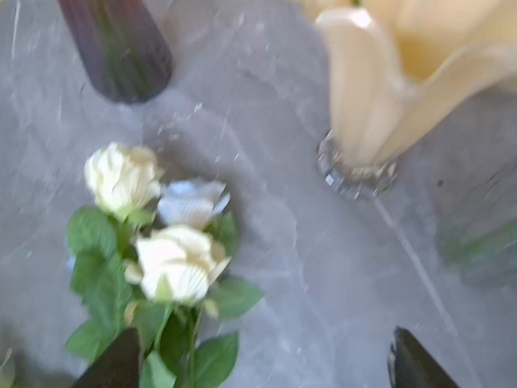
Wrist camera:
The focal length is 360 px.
Q: Suppose a gust pushed the green leaf at (217,351) rightward in the camera's view. Would that bring it nearer to the cream-white rose at (122,171) side to side?
A: no
Q: Dragging a cursor across the photo from the right edge to the left edge, which would it pass first, the green leaf at (217,351) or the cream-white rose at (122,171)?
A: the green leaf
Q: If only the right half of the picture were blacked out, would the purple-brown vase at (115,32) be mostly blacked out too?
A: no
